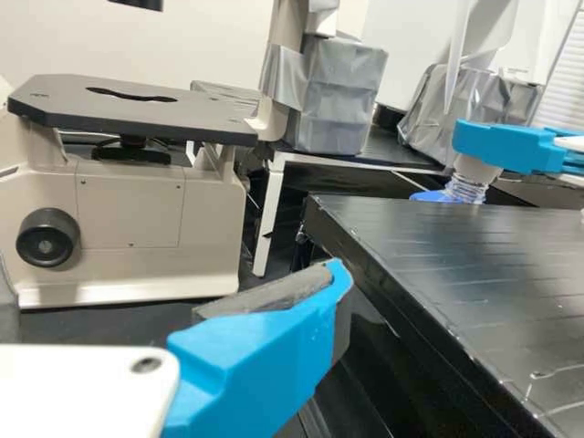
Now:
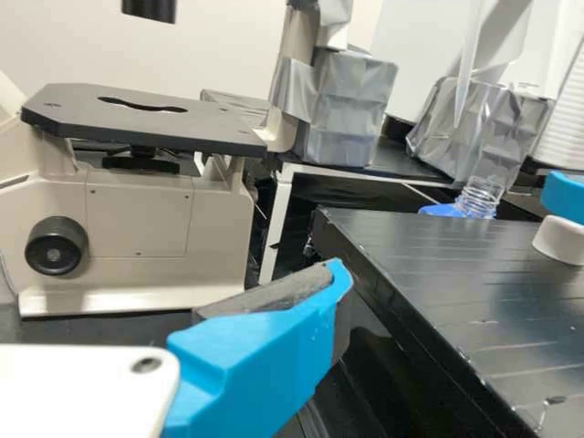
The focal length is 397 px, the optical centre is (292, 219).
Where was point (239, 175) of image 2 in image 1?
[231, 165]
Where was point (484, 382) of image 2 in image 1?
[472, 358]
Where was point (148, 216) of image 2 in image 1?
[140, 207]
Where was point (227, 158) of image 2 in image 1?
[218, 147]
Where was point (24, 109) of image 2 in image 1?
[10, 99]
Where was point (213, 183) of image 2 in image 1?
[205, 173]
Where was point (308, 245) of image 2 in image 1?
[301, 232]
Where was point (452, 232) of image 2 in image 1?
[443, 216]
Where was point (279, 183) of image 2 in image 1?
[271, 173]
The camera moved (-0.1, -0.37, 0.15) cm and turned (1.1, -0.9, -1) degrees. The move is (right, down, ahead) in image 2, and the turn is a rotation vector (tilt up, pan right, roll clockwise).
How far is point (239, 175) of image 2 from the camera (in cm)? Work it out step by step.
Same point in image 1: (231, 165)
Lens distortion: small
Corrected for the turn = (231, 165) rotated by (-1.1, 0.9, 1) degrees = (238, 172)
Disparity in y = 172 - 175 = -3 px, too small to triangulate
Estimated depth ~ 39.0 cm
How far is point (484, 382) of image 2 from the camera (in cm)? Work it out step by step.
Same point in image 1: (472, 358)
Lens distortion: small
Corrected for the turn = (472, 358) rotated by (-1.1, 0.9, 1) degrees = (478, 371)
Disparity in y = 371 - 382 = -11 px
Pixels from centre = 371 - 219 = 152 px
Depth = (focal length * move down - pixels from centre * move ahead) / disparity = (397 * (-0.37) - 152 * 0.15) / (-11) = (-146.89 - 22.8) / (-11) = -169.69 / (-11) = 15.4 cm
